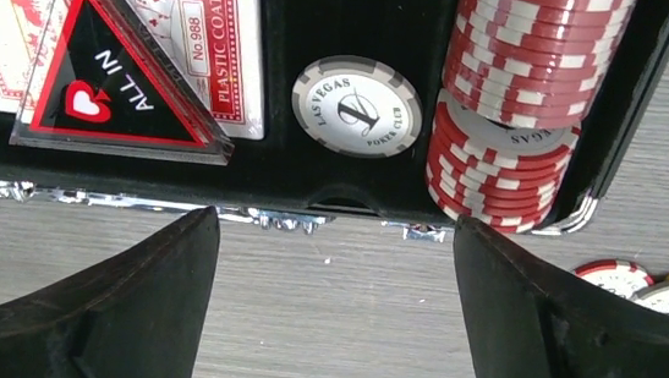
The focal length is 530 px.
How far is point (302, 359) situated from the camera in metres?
0.293

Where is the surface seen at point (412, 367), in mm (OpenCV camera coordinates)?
(42, 96, 287)

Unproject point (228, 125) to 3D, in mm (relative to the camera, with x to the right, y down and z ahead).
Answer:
(-33, -20, 165)

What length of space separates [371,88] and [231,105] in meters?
0.043

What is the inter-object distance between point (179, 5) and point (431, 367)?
22.5cm

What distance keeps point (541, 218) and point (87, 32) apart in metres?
0.137

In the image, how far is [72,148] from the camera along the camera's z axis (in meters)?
0.167

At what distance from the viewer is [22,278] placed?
27.5cm

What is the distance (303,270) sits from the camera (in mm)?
246

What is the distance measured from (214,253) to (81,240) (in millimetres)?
133

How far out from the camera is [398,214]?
0.160m

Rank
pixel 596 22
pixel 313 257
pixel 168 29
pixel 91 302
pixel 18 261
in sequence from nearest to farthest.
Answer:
pixel 91 302 → pixel 596 22 → pixel 168 29 → pixel 313 257 → pixel 18 261

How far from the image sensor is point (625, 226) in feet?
0.679

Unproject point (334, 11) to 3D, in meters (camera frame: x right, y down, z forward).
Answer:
(0.000, -0.049, 0.144)

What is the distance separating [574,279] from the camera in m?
0.097

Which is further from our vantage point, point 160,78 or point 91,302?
point 160,78

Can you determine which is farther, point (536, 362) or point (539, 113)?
point (539, 113)

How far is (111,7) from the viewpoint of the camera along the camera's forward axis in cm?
13.7

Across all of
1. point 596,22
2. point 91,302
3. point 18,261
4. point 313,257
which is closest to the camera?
point 91,302

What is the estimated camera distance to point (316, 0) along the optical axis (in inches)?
5.55

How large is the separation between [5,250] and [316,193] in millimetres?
187

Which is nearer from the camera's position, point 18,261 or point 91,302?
point 91,302

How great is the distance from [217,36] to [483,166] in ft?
0.266
